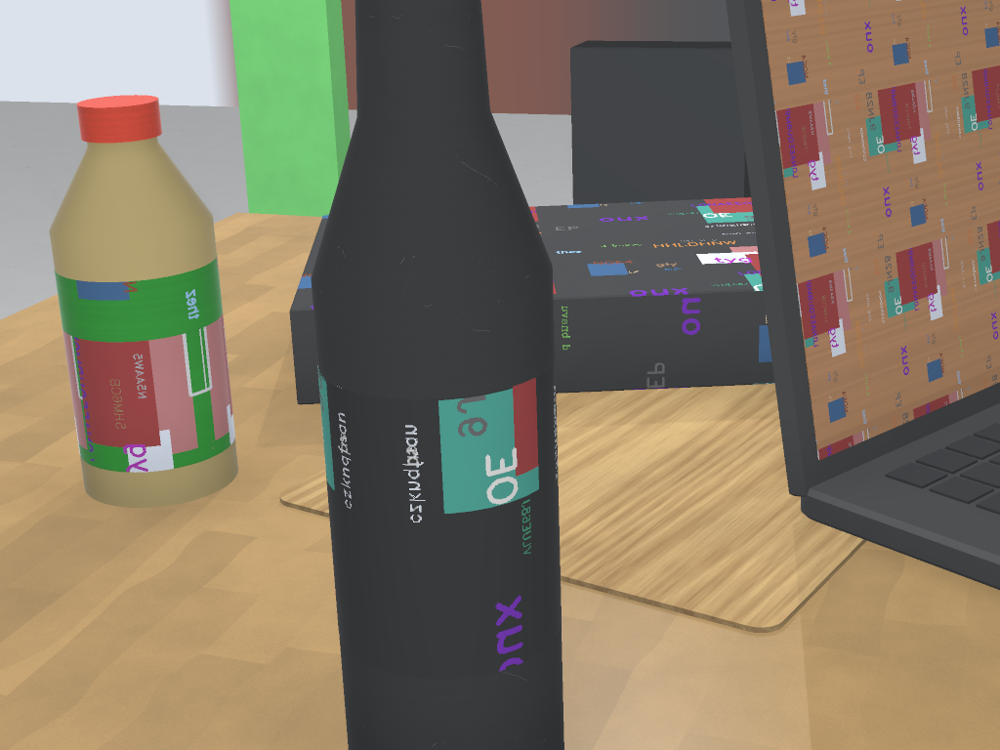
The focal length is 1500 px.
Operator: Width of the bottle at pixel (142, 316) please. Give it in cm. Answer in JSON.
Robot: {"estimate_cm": 6.1}
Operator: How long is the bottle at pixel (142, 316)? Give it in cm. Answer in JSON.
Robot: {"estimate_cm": 15.7}
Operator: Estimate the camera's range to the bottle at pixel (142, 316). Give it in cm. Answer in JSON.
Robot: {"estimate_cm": 55.8}
